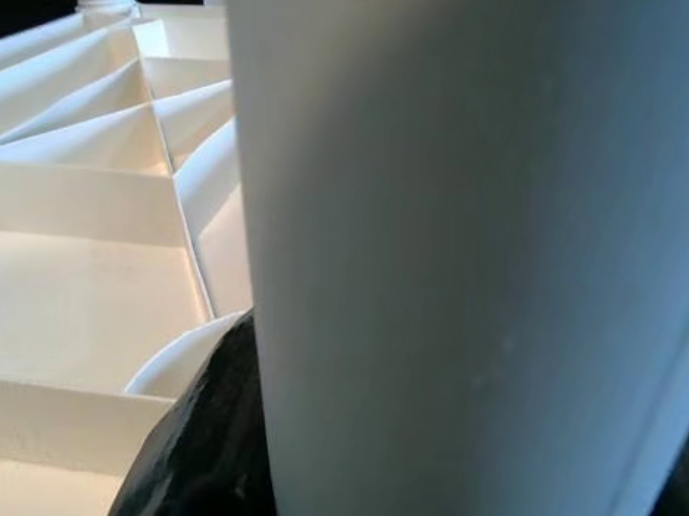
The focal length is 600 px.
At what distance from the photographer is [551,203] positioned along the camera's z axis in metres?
0.045

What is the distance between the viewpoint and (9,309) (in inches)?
7.24

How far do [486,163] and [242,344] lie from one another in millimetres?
39

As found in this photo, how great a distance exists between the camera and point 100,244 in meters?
0.211

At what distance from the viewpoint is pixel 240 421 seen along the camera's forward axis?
62mm

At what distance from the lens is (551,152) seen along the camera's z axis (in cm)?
4.4

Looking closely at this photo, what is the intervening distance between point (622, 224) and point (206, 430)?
0.145 feet

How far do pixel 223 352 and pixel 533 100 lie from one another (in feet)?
0.149

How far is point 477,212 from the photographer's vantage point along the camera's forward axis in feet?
0.151

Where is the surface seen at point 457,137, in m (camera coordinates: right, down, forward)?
(0.008, -0.009, 0.044)

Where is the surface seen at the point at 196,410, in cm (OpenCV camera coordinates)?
(-1.6, 1.6, 6.4)

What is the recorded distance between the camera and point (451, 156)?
44mm

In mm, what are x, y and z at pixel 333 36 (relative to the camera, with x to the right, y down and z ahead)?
(-1, -17, 45)

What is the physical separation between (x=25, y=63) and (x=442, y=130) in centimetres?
34.8

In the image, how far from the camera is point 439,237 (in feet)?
0.156

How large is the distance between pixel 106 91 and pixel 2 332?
0.170 m

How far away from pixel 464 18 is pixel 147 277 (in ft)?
0.560

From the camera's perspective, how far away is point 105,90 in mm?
305
